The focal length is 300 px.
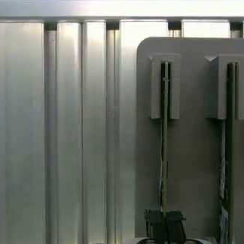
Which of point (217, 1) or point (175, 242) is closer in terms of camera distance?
point (175, 242)

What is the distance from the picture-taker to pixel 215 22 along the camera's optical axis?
183 millimetres

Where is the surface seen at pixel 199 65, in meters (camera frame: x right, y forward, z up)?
(0.048, 0.178, 0.035)

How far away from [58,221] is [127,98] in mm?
91

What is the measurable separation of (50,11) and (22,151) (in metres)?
0.091

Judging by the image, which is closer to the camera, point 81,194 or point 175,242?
point 175,242

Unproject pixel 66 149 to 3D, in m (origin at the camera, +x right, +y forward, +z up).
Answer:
(-0.035, 0.195, -0.017)

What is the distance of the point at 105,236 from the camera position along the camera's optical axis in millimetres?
194

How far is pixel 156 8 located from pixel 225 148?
0.098 meters

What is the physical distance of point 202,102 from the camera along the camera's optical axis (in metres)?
0.178

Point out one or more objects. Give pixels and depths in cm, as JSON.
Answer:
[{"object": "grey holder plate", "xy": [196, 182], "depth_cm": 18.0}, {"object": "ram", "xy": [164, 144], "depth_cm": 16.0}]

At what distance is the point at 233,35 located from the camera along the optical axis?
18.5 cm

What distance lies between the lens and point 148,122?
7.22 inches

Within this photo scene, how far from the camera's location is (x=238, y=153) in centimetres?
17.7

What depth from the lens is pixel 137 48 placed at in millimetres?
183

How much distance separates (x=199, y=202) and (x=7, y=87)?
0.142 meters

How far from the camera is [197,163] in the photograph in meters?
0.179
